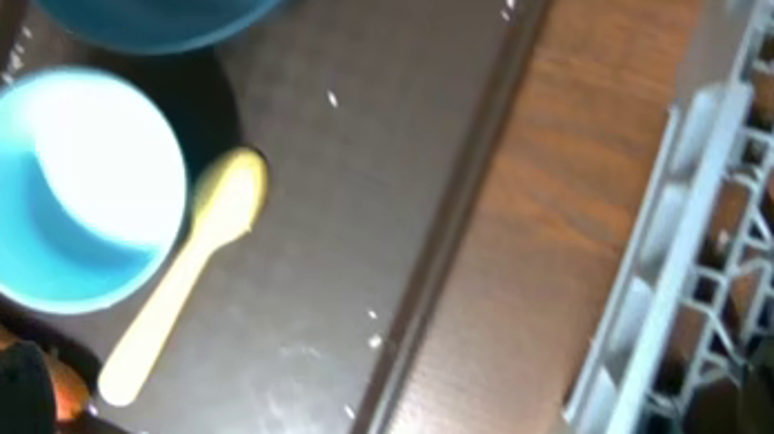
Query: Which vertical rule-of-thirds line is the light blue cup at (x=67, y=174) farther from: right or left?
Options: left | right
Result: right
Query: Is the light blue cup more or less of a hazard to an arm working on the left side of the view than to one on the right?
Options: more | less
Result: more
